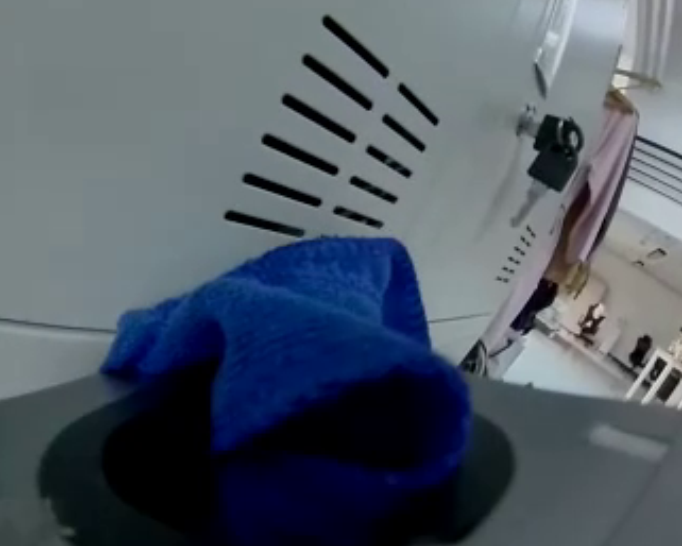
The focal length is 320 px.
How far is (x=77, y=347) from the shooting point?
69 mm

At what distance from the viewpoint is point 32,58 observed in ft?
0.092

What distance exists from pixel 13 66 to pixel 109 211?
34 mm

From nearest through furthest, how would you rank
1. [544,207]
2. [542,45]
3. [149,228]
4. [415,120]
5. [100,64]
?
[100,64] → [149,228] → [415,120] → [542,45] → [544,207]

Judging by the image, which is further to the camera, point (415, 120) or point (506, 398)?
point (415, 120)

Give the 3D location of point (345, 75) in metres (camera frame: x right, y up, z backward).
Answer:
(0.003, 0.049, -0.071)

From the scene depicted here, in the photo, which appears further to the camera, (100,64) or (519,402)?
(519,402)

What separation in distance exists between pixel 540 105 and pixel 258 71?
0.631 feet

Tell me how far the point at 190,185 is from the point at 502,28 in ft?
0.441

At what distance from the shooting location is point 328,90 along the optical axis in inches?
2.77

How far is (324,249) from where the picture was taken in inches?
4.13

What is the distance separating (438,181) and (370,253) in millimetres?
47

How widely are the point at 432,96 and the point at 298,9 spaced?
6.0 cm

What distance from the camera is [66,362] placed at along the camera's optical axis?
0.069 m

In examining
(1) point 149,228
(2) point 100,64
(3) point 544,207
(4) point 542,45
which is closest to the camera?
(2) point 100,64

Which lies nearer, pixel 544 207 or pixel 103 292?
pixel 103 292

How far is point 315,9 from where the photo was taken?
0.055 metres

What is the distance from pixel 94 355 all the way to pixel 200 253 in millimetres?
44

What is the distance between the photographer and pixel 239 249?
8.6 centimetres

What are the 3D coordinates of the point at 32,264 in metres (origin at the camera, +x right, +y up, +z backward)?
(-0.063, -0.002, -0.049)

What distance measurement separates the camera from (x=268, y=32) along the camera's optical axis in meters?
0.052

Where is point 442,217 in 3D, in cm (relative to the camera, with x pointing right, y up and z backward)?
(4.9, 2.5, -15.3)

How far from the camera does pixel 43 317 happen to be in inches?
2.26
